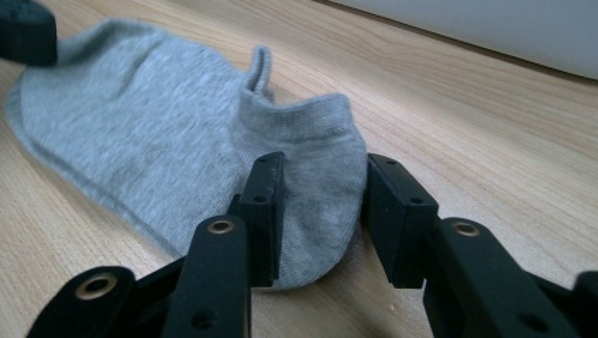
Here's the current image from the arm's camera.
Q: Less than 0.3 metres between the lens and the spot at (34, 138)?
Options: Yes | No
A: Yes
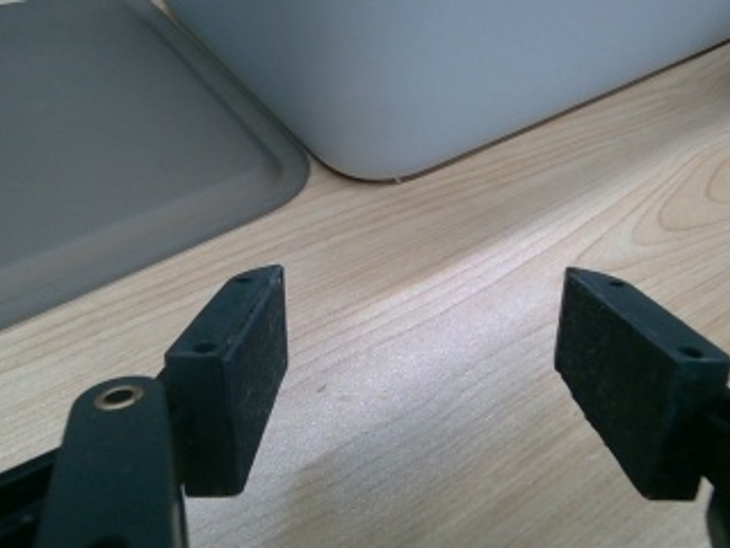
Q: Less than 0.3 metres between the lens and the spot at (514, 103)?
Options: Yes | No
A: Yes
